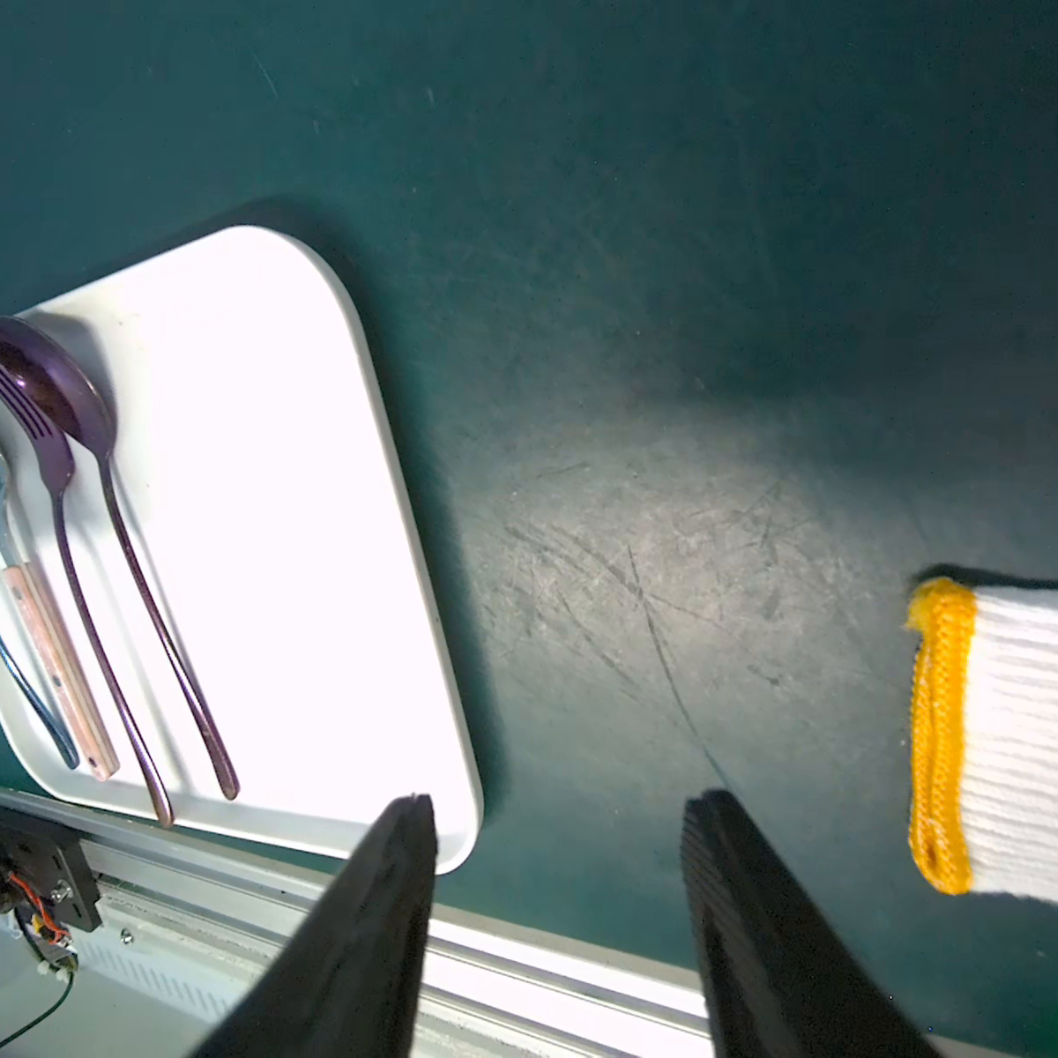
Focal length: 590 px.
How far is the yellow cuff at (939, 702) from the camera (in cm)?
14.8
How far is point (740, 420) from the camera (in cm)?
15.1
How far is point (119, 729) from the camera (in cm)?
30.3
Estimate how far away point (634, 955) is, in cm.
21.6
